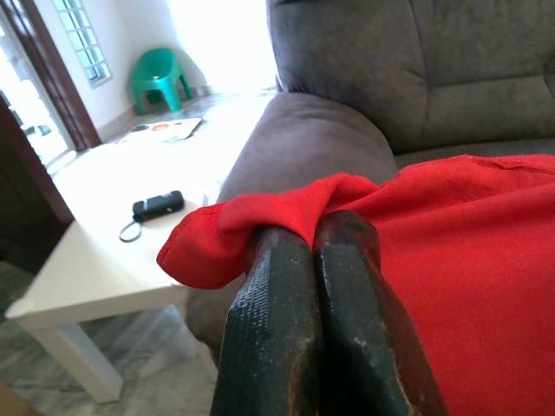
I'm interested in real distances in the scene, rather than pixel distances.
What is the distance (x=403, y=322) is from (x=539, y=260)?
2.71 inches

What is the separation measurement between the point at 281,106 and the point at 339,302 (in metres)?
0.701

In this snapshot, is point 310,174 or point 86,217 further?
point 86,217

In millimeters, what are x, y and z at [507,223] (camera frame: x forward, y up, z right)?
(112, -5, 72)

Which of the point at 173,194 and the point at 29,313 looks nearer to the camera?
the point at 29,313

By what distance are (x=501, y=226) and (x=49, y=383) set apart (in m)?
1.174

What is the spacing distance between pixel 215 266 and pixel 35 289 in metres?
0.811

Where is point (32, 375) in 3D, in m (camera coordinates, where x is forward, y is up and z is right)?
(0.964, -0.467, -0.687)

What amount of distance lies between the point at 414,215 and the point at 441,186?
14mm

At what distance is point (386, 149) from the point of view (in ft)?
2.170

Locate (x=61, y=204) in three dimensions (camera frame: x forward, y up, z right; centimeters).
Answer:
(92.7, 0.5, -58.5)

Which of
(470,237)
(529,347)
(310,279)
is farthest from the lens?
(470,237)

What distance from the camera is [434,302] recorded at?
99mm

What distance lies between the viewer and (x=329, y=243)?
75mm

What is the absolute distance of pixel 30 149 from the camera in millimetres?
857

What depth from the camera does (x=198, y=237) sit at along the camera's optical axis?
99 mm

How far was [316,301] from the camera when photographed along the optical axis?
63mm

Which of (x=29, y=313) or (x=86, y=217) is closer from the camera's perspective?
(x=29, y=313)

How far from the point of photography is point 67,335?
75.3cm

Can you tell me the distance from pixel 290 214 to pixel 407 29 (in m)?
0.742

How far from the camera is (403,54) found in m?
0.698

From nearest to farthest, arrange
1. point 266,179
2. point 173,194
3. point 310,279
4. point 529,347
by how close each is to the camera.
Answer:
1. point 310,279
2. point 529,347
3. point 266,179
4. point 173,194

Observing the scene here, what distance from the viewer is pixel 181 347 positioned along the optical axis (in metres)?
0.968
